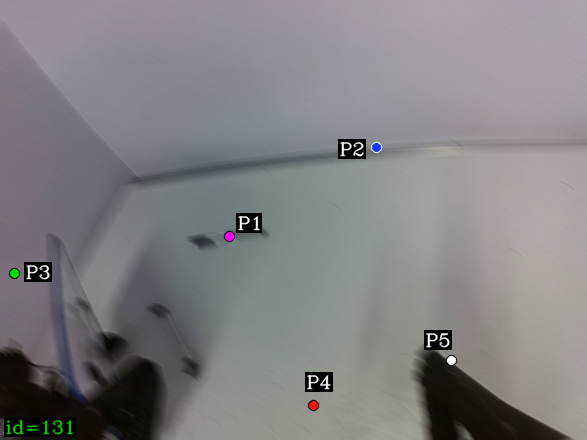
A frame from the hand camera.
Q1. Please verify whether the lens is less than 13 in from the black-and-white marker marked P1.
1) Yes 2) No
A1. 2

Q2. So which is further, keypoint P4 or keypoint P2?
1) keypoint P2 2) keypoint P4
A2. 1

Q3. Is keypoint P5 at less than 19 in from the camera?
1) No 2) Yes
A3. 2

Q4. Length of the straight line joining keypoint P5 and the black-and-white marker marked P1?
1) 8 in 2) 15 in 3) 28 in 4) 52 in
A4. 2

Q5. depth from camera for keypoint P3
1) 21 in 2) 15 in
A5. 1

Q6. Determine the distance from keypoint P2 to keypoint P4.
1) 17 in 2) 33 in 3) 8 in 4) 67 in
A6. 1

